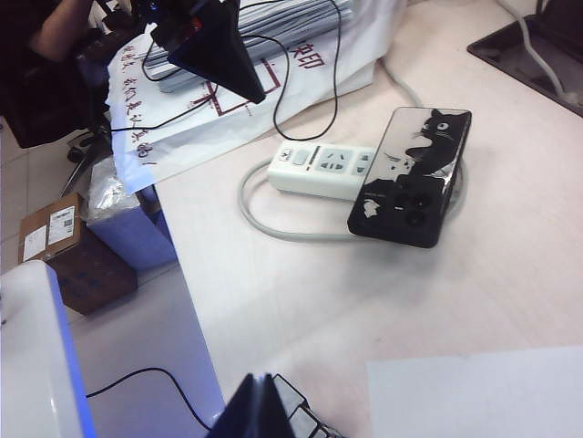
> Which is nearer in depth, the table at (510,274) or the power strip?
Comparing how far the table and the power strip are from the camera, the nearer is the table.
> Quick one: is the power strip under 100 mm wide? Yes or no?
yes
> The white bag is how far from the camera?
The estimated depth of the white bag from the camera is 572 mm.
